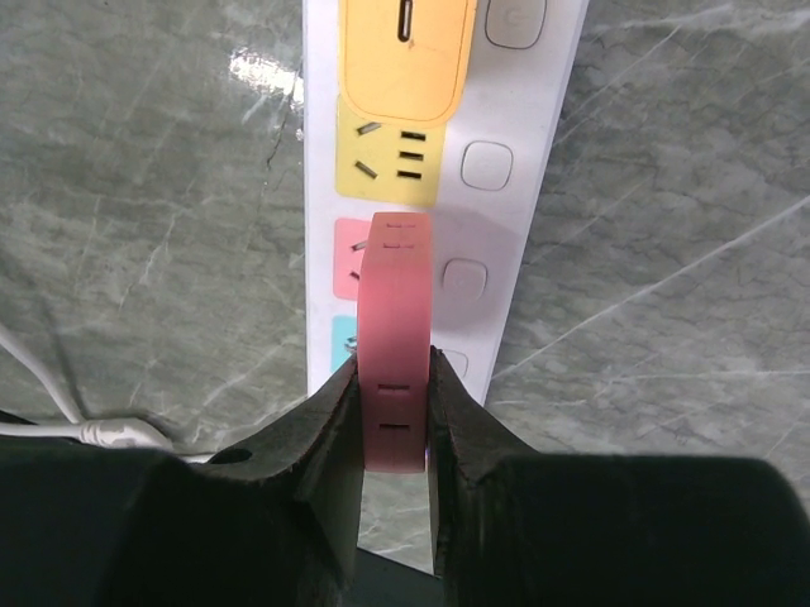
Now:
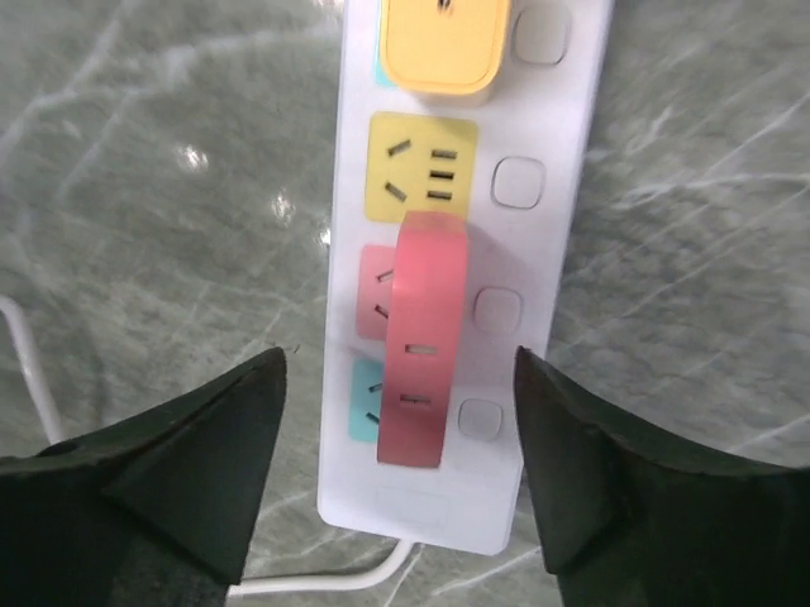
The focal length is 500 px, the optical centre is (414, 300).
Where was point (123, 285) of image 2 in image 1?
[20, 206]
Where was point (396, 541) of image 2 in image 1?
hidden
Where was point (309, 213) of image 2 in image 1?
[171, 115]
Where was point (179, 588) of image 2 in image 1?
on the gripper
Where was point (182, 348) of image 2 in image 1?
[96, 260]
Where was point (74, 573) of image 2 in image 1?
on the gripper
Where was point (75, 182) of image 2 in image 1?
out of view
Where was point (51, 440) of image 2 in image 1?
[10, 352]
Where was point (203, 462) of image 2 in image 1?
on the gripper
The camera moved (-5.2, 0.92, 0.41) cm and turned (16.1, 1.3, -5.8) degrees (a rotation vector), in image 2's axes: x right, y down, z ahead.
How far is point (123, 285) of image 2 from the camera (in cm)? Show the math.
In image 1: (20, 206)
Lens distortion: small
Without the rotation = (20, 206) rotated by (-16.1, -1.3, 5.8) degrees = (15, 307)
Shift in x = 15 - 123 = -108 px
Pixels from centre = 15 - 414 = -399 px
Depth = (focal length * move right - pixels from centre * move ahead) / shift = (500 * (-5.2) - (-399) * 0.41) / (-108) = (-2600 - (-163.59)) / (-108) = -2436.41 / (-108) = 22.6 cm
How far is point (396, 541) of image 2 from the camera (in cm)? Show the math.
In image 1: hidden, so can't triangulate
Depth by eye ~ 23.9 cm
